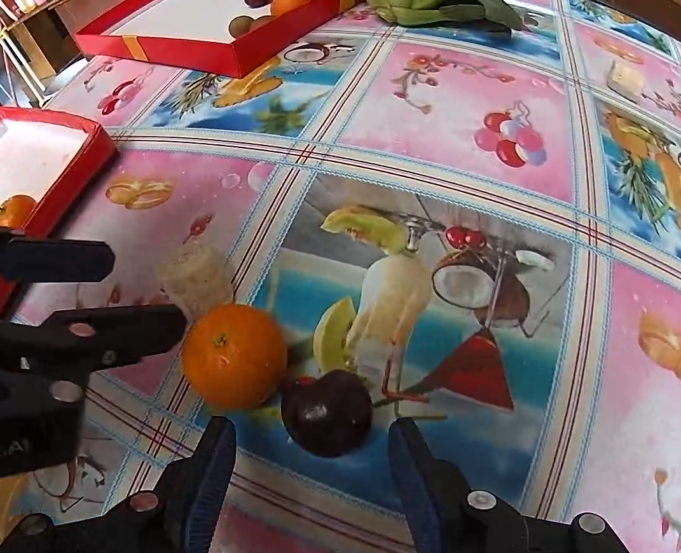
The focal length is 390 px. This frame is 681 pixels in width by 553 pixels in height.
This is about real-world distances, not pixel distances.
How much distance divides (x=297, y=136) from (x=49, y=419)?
18.1cm

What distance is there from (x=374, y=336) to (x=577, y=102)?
0.213m

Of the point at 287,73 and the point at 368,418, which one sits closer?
the point at 368,418

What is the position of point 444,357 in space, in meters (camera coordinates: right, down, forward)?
(0.038, 0.029, 0.137)

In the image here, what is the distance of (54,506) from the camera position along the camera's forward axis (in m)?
0.115

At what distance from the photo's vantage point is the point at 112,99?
262mm

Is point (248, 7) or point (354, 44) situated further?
point (248, 7)

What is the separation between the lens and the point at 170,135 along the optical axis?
21.9cm

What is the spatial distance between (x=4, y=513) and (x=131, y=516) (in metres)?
0.147

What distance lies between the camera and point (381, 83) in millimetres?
222

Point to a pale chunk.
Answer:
[624,76]

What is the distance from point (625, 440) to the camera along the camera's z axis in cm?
11.2

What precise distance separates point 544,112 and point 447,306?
0.498 feet

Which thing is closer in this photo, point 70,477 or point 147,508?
point 147,508

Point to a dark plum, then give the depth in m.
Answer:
(327, 412), 0.111 m

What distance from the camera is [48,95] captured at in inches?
51.55

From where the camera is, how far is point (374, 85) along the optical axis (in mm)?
221

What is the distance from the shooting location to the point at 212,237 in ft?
0.572

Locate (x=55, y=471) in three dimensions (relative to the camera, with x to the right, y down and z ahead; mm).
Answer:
(-127, 84, 123)
